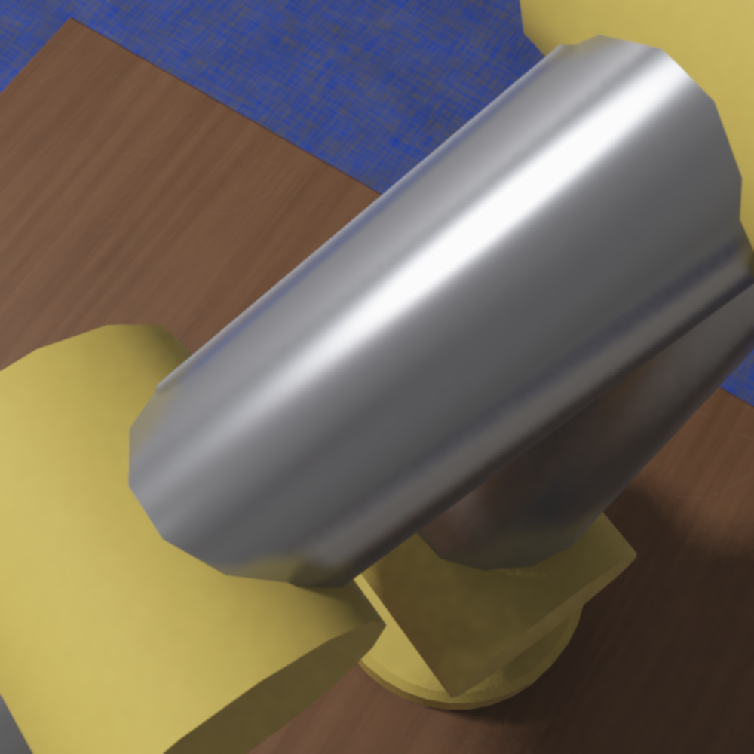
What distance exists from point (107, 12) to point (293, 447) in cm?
132.9

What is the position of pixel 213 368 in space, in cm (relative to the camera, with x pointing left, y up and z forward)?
(4.0, 0.2, 29.1)

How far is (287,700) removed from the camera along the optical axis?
32.1 centimetres

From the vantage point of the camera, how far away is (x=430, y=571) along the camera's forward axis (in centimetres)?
45.0

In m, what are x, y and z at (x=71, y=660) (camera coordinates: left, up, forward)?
(0.072, -0.066, 0.280)

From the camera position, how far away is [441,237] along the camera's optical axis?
0.867 ft

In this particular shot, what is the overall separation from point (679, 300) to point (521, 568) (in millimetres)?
199

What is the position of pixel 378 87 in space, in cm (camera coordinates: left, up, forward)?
(-0.2, 34.8, 143.7)

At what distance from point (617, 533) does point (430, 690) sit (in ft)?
0.43

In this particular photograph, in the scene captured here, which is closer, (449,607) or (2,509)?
(2,509)

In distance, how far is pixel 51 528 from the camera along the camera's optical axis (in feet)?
0.94

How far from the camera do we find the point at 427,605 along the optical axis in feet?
1.49

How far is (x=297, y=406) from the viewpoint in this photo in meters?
0.27

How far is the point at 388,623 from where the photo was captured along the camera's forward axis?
0.56 metres

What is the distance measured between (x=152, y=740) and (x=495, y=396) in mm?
110

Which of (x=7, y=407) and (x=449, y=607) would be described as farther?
(x=449, y=607)

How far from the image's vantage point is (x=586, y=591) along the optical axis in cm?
46.3

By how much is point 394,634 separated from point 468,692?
1.67 inches

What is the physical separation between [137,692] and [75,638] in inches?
0.81

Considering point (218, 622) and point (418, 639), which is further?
point (418, 639)

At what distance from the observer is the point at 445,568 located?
0.45 meters
